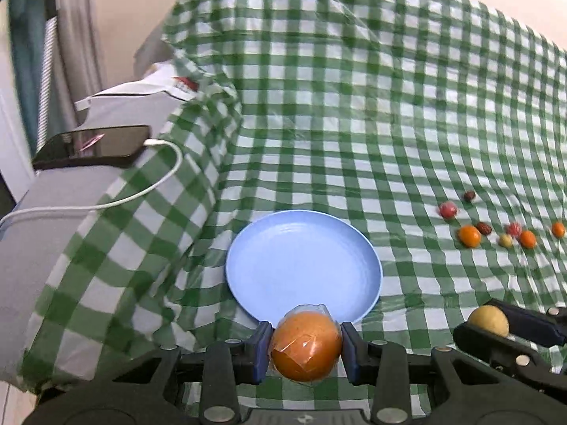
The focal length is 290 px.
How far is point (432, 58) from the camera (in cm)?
54.3
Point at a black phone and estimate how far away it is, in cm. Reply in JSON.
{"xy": [104, 145], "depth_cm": 26.9}
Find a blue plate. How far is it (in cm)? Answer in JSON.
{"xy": [292, 258], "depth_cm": 39.8}
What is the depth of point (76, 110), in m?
0.557
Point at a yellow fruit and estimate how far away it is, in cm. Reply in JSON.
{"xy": [490, 318], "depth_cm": 14.1}
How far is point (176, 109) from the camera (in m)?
0.387
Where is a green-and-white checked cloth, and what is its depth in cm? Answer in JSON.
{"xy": [365, 110], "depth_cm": 60.0}
